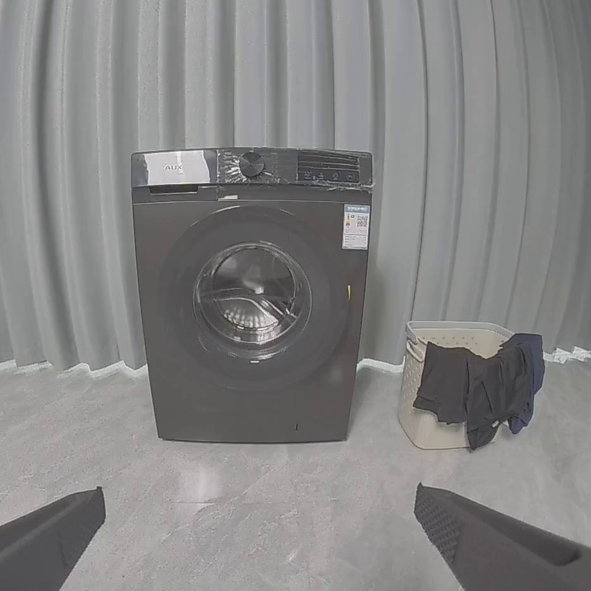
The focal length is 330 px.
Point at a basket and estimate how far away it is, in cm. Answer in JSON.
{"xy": [429, 434], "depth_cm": 92.1}
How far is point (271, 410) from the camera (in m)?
0.952
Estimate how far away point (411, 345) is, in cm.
97.5
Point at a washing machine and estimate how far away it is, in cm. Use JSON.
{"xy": [250, 240], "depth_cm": 79.7}
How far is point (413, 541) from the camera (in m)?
0.643
